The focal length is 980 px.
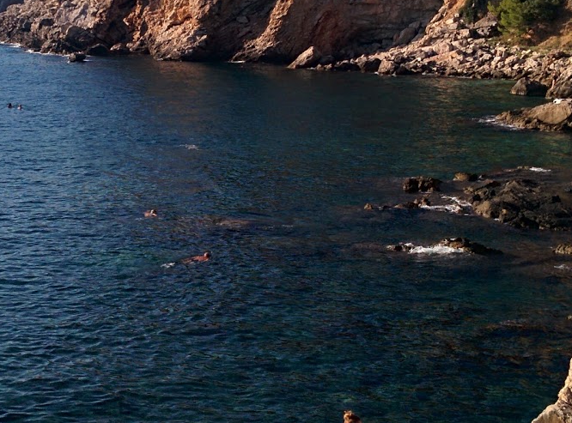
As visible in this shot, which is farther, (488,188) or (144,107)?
(144,107)

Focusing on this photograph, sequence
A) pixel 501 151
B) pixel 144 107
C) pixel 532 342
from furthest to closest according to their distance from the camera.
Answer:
1. pixel 144 107
2. pixel 501 151
3. pixel 532 342

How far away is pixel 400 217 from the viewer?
33606 millimetres

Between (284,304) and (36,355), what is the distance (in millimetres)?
6659

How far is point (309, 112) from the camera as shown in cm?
5573

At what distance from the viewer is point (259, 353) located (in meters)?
21.9

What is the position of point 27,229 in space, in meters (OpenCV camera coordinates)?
(-8.62, 0.60, 31.87)

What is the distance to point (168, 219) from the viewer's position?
3332 cm

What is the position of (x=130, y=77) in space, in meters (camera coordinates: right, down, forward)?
(-12.02, -10.31, 74.39)

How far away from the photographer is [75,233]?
3139 cm

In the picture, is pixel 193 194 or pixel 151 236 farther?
pixel 193 194

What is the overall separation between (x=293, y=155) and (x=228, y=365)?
23.6 metres

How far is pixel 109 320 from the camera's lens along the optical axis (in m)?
23.7

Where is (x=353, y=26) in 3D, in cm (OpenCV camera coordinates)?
(534, -1501, 8009)

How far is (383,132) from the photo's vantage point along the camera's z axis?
4938 cm

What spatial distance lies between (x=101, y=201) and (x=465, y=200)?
43.6 ft

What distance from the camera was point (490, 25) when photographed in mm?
73280

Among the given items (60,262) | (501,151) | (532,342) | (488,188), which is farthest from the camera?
(501,151)

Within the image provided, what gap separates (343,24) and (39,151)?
131 feet

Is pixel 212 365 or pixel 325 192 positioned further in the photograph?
pixel 325 192

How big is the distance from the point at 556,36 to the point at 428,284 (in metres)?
48.2

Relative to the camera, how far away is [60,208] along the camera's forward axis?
34779 millimetres

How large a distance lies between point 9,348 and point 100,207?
13708 millimetres
